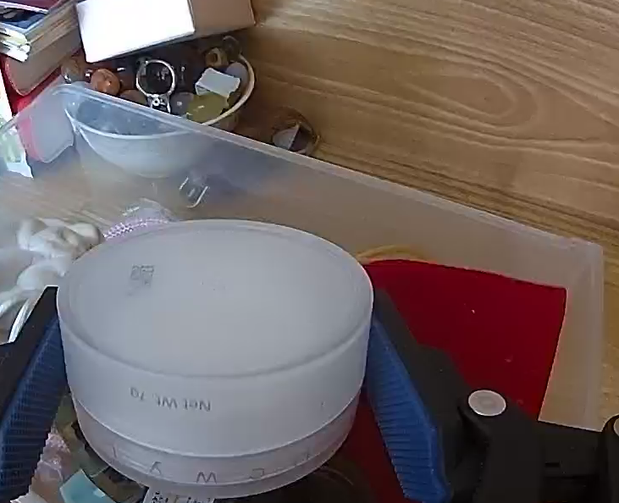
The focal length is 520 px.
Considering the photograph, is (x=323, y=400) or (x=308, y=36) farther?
(x=308, y=36)

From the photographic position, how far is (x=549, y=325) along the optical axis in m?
0.139

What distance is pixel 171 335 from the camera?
0.304ft

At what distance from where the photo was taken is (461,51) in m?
0.268

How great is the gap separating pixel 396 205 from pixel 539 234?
59 mm

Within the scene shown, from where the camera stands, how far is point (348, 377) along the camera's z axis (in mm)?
99

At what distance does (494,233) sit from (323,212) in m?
0.072

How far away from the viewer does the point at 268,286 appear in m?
0.102

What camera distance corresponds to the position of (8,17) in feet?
0.719

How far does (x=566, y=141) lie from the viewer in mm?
284

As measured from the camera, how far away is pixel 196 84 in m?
0.261

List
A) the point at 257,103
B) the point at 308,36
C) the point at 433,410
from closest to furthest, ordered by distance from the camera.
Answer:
the point at 433,410 → the point at 308,36 → the point at 257,103

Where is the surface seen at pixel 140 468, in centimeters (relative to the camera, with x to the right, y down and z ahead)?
(-2.9, 4.1, 8.8)

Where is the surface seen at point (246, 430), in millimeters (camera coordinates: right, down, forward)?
(-10, 32, 89)

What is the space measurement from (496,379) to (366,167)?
21.6 cm

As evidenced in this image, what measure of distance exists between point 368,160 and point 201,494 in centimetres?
26.8

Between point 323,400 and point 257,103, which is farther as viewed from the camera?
point 257,103

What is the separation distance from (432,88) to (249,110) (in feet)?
0.390

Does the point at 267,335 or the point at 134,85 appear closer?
the point at 267,335

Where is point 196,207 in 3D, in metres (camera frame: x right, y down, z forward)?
(-0.058, -0.023, 0.264)

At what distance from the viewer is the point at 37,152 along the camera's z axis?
0.229 meters

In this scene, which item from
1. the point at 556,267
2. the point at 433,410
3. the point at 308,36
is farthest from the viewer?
the point at 308,36

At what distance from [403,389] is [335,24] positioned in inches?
9.52
